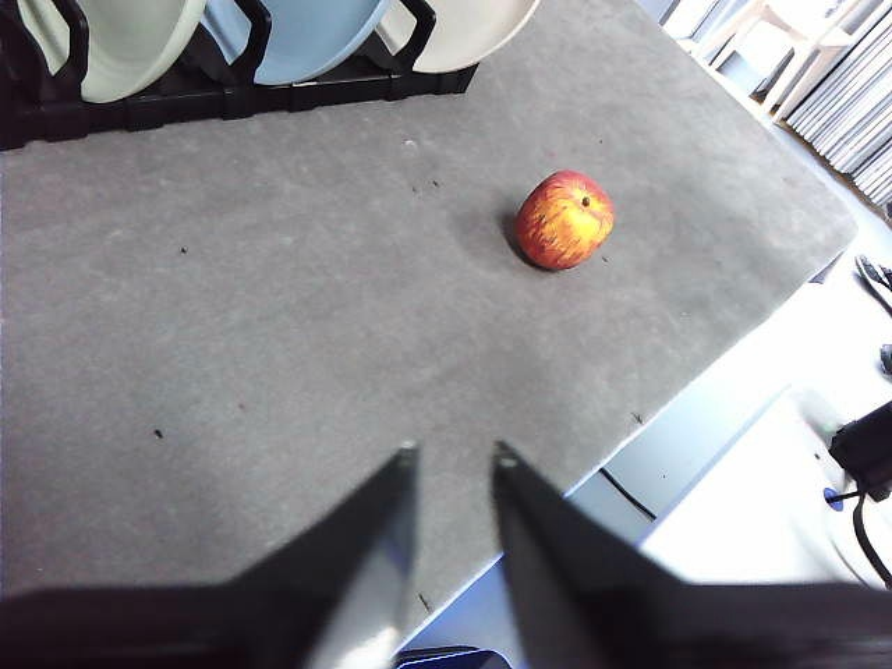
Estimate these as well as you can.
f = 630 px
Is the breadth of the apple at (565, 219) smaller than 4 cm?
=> No
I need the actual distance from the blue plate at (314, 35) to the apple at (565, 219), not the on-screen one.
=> Straight line: 22.3 cm.
